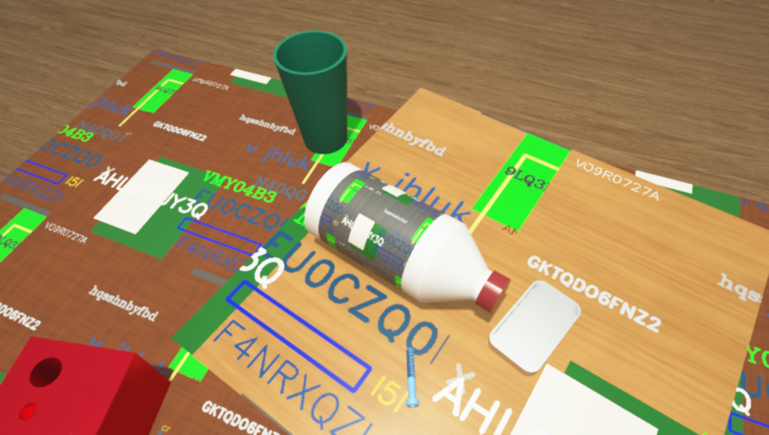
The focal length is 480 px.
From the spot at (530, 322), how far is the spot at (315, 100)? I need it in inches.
Approx. 10.4 in.
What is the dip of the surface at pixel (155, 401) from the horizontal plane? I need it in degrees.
Approx. 90 degrees.
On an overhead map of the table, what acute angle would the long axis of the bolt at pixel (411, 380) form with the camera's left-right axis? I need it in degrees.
Approx. 89 degrees.
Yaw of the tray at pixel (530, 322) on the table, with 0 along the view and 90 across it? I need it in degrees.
Approx. 46 degrees.
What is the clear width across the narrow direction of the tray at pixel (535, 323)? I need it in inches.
Approx. 1.5 in.
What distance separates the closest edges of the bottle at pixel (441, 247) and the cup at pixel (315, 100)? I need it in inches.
Approx. 2.6 in.
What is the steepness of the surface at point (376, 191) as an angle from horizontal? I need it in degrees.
Approx. 13 degrees.
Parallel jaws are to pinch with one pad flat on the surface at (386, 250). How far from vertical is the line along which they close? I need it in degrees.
Approx. 50 degrees.
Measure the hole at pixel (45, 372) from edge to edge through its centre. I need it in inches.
Approx. 0.8 in.
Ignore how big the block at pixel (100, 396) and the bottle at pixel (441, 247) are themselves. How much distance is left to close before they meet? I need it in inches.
Approx. 6.0 in.
